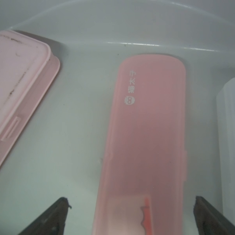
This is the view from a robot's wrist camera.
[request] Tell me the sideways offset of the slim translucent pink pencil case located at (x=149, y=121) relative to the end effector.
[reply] I'd say 0.7 inches to the right.
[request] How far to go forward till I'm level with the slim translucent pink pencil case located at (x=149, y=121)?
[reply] 2.4 inches in the pointing direction.
